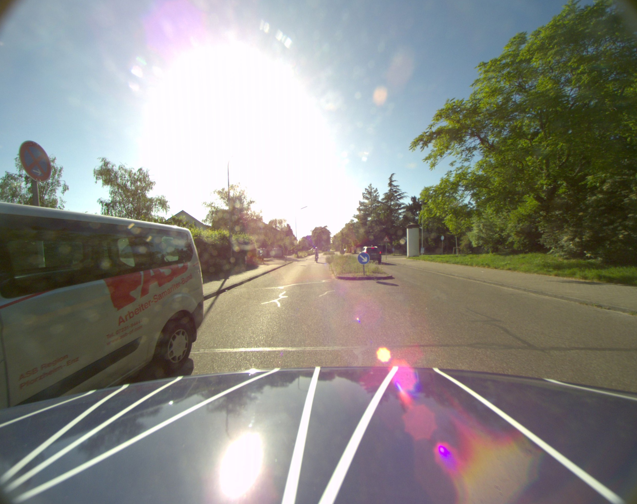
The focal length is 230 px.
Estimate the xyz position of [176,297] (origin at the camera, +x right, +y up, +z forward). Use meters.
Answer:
(-1.95, -0.62, 3.15)

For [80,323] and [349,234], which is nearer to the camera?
[80,323]

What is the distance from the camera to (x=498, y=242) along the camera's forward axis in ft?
64.9

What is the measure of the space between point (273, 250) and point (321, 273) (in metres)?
24.7

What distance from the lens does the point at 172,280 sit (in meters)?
3.06

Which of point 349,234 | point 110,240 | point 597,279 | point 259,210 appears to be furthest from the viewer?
point 349,234

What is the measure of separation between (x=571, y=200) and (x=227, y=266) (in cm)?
1974

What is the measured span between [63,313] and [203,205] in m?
43.1

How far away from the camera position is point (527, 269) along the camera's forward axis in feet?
38.5

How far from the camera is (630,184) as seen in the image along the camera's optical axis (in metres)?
8.21

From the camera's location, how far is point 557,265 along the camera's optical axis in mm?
11508

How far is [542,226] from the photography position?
12223mm

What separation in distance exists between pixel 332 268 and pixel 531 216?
12.9 metres

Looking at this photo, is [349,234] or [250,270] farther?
[349,234]

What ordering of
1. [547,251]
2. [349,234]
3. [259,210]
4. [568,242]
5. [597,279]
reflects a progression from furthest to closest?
[349,234], [259,210], [547,251], [568,242], [597,279]

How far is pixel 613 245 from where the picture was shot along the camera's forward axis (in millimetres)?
9649

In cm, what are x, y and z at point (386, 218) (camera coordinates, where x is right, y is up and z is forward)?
(1481, 733, 5016)

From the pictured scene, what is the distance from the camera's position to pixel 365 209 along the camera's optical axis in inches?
2385

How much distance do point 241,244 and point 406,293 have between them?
14.3 meters

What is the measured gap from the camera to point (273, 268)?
63.0 ft

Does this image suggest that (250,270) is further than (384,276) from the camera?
Yes

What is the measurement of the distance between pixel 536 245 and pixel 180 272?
20.0 m

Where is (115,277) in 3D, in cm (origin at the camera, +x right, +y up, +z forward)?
(-349, -44, 394)
